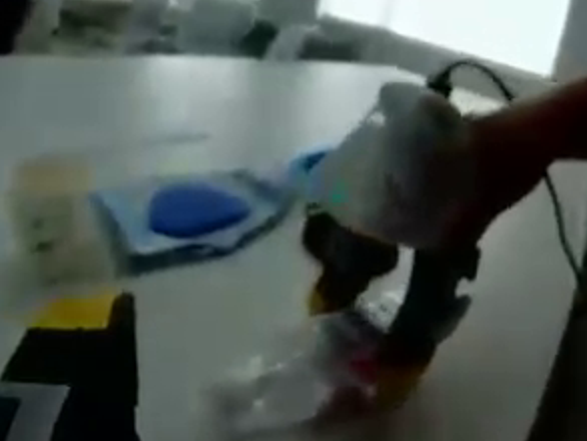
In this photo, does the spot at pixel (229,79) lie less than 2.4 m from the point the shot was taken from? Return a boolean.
True
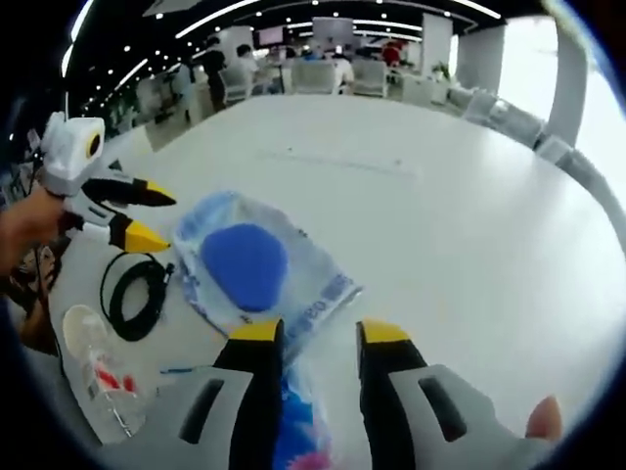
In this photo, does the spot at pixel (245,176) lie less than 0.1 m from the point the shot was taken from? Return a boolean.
False
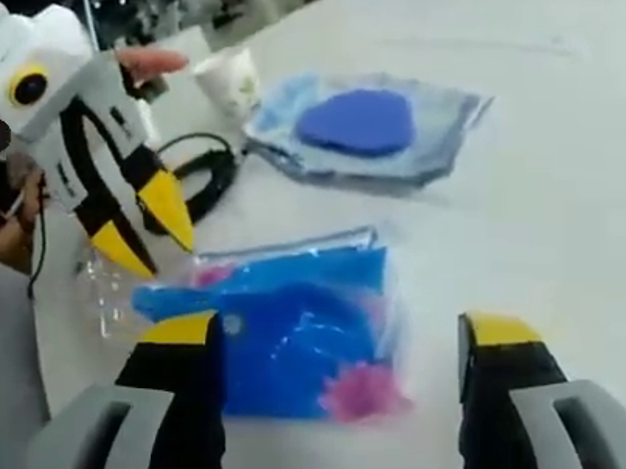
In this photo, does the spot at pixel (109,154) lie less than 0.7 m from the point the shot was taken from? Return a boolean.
True
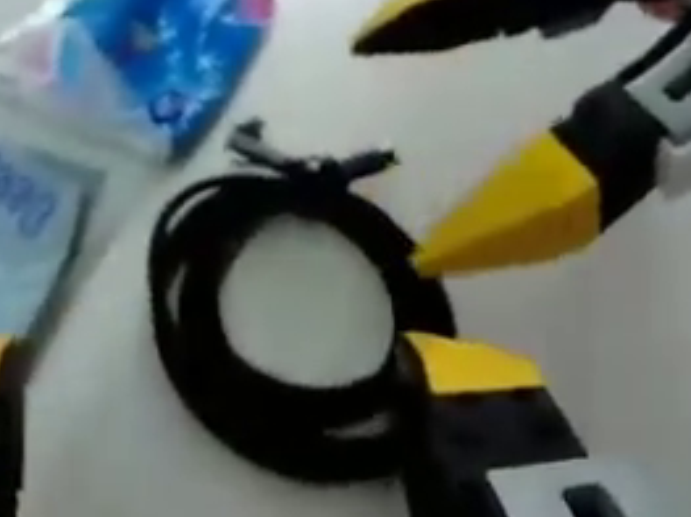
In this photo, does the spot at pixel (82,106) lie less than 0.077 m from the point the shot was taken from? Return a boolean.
False
